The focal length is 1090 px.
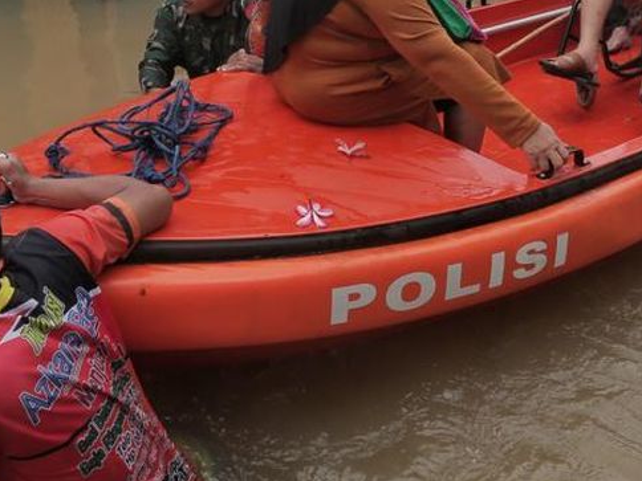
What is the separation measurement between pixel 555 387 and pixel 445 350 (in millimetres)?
339

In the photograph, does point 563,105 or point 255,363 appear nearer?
point 255,363

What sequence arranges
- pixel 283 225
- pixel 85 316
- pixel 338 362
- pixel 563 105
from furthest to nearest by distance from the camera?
1. pixel 563 105
2. pixel 338 362
3. pixel 283 225
4. pixel 85 316

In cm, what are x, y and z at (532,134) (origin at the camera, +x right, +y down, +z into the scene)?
(57, -28, 288)

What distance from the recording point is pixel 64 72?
18.5ft

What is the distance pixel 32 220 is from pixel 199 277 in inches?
15.8

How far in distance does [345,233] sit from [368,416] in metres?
0.55

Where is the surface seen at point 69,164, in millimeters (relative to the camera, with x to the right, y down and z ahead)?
(-636, -195, 2816)

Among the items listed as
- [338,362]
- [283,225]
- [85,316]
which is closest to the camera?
[85,316]

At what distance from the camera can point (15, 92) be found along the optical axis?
5286 mm

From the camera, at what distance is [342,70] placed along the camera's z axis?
2.87 metres

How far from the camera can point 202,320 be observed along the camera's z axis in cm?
247

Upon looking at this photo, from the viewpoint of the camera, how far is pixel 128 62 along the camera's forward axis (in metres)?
5.86

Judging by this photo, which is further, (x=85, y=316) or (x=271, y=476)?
(x=271, y=476)

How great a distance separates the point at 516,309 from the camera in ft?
11.1

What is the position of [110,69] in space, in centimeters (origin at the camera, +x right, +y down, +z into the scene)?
(-109, -89, 572)

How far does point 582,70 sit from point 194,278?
2.14 meters

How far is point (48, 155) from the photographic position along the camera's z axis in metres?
2.82

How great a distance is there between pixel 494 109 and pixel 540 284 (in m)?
0.61

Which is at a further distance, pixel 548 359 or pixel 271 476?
pixel 548 359

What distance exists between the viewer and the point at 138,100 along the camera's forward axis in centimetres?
318

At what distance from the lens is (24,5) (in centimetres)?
684

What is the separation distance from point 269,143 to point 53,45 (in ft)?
11.6
